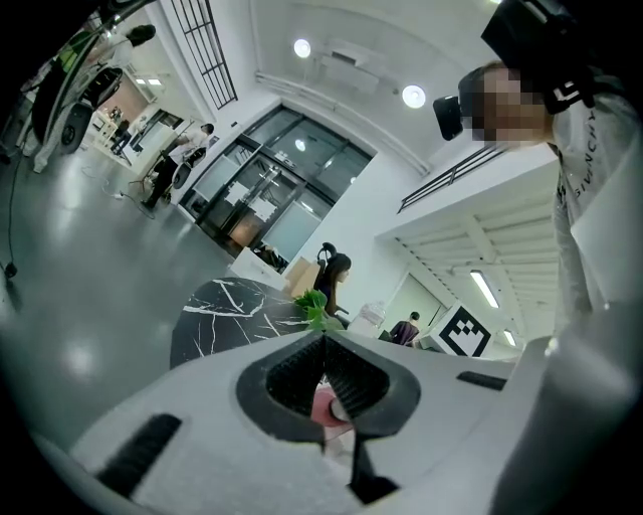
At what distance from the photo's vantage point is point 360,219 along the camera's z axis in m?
3.374

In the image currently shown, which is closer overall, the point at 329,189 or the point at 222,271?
the point at 222,271

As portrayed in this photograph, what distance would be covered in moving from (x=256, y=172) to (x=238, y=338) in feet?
14.241

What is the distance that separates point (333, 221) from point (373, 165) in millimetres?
1922

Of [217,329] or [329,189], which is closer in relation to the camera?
[217,329]

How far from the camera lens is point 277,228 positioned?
11.429ft

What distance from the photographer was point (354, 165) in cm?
372.3

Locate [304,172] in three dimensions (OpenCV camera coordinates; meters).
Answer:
(-0.447, -2.146, 3.585)

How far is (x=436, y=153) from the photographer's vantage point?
283.0cm

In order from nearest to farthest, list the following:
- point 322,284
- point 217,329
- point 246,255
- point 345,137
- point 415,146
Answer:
point 217,329 → point 322,284 → point 246,255 → point 415,146 → point 345,137

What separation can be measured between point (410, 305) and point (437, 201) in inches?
108.68

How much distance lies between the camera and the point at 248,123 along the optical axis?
324.8 centimetres

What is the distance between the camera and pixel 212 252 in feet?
8.552

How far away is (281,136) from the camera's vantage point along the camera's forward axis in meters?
3.607

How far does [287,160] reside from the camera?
3.549m

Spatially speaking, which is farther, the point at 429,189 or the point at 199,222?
the point at 199,222

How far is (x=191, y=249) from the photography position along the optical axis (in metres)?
2.000

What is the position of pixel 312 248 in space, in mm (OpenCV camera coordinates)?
(-202, -157, 3223)

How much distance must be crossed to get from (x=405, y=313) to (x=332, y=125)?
5.553 meters

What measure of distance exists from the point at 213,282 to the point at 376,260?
3.411 m

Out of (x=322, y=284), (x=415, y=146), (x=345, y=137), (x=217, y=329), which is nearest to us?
(x=217, y=329)

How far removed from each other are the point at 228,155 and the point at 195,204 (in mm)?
1656

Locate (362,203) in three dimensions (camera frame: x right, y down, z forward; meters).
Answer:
(0.935, -1.238, 3.401)
